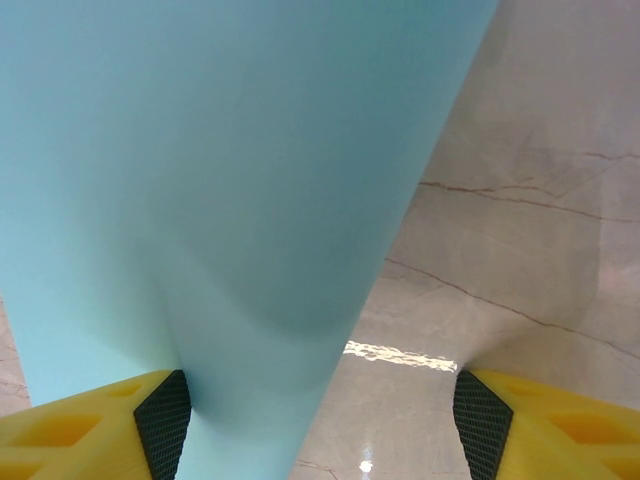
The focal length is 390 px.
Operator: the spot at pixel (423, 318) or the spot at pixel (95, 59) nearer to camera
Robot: Going with the spot at pixel (95, 59).
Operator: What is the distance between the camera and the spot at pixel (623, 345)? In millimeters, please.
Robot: 78 millimeters.
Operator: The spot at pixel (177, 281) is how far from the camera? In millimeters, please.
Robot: I'd say 82 millimeters.
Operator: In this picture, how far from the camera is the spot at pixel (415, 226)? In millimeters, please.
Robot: Roughly 72 millimeters.
